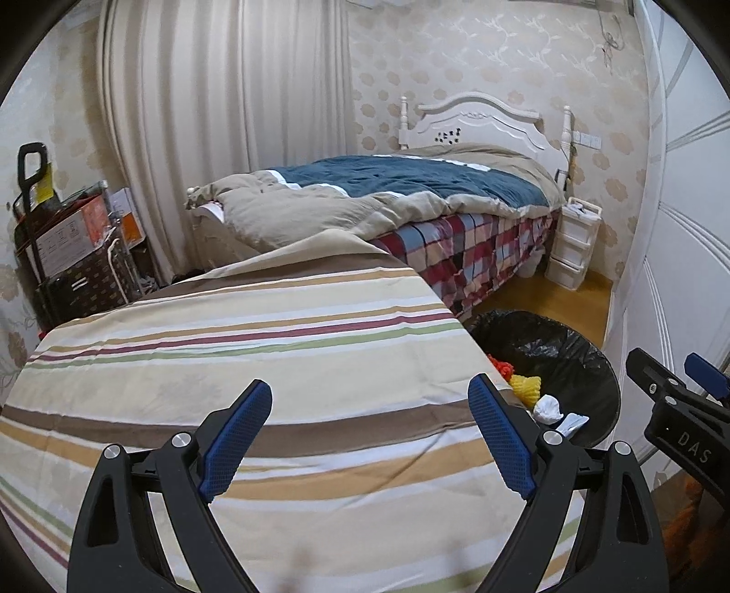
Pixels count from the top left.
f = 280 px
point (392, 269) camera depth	41.7 cm
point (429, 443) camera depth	18.8 cm
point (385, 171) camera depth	123.3 cm
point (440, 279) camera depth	73.7 cm
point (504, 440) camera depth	7.6 cm
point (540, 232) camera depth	137.6 cm
